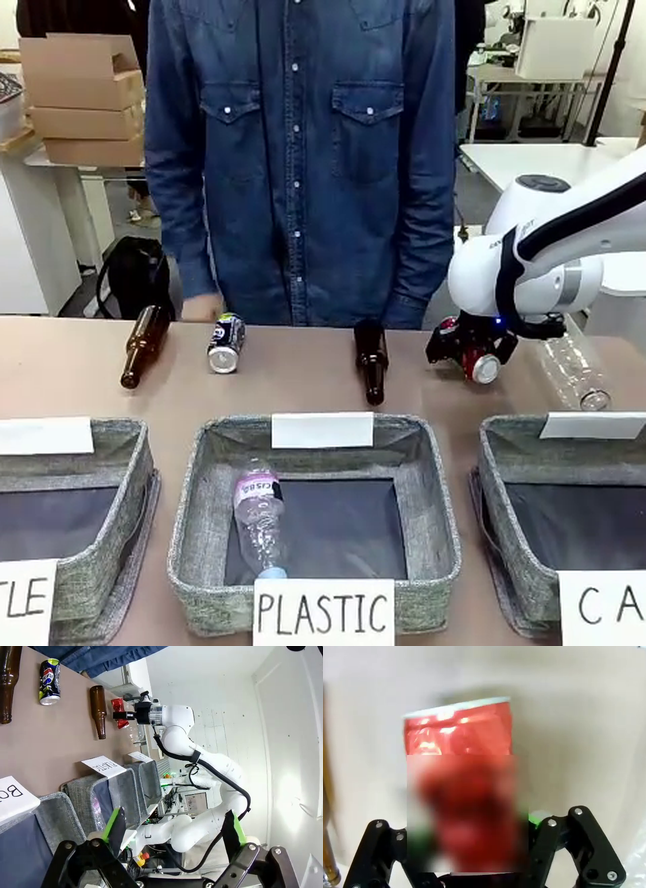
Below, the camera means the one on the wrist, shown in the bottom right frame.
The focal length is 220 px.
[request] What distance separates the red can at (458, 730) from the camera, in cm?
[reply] roughly 10.6 cm
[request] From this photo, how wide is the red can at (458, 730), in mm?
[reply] roughly 47 mm
